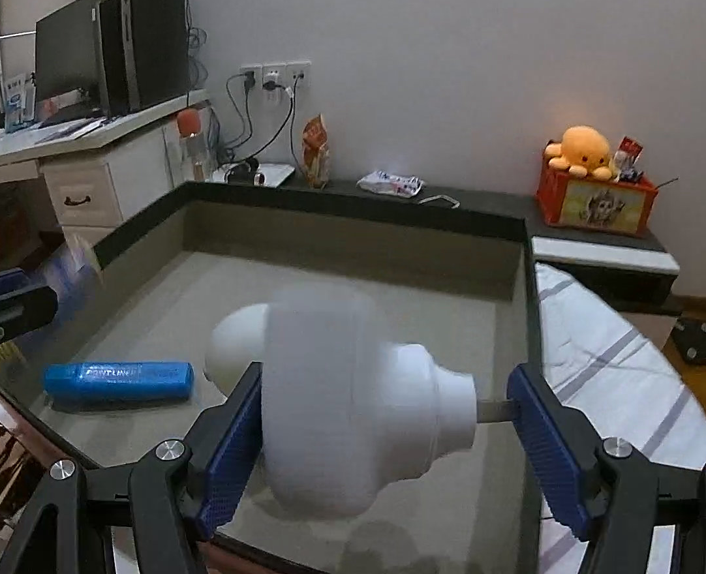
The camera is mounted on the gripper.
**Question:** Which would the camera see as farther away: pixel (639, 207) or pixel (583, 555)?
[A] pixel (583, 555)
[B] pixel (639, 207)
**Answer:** [B]

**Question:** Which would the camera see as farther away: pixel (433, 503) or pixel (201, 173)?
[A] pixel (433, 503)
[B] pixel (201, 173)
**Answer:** [B]

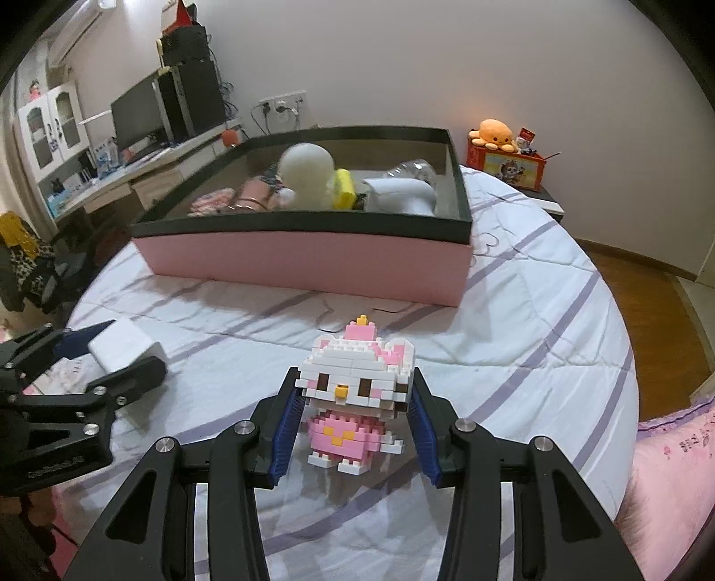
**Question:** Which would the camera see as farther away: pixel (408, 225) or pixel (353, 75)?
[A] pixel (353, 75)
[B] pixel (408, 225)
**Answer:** [A]

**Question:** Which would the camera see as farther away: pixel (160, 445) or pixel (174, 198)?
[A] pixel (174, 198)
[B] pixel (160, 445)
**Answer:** [A]

